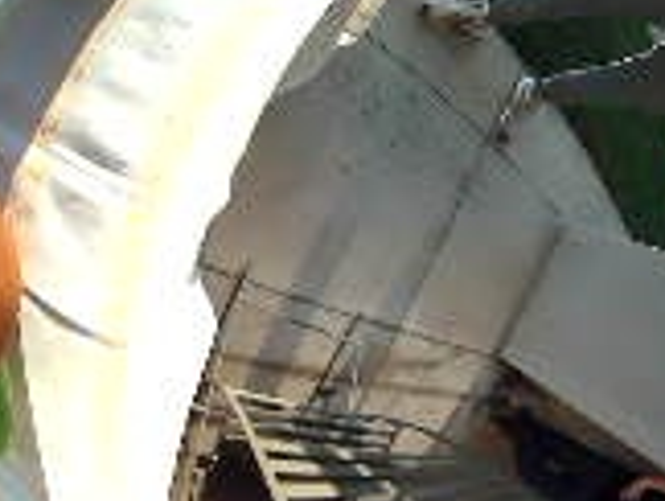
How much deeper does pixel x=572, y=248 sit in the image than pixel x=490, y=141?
17.9 centimeters
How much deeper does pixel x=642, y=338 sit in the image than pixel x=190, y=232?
65.6 centimeters
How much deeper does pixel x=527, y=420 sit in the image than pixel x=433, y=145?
29.6 centimeters
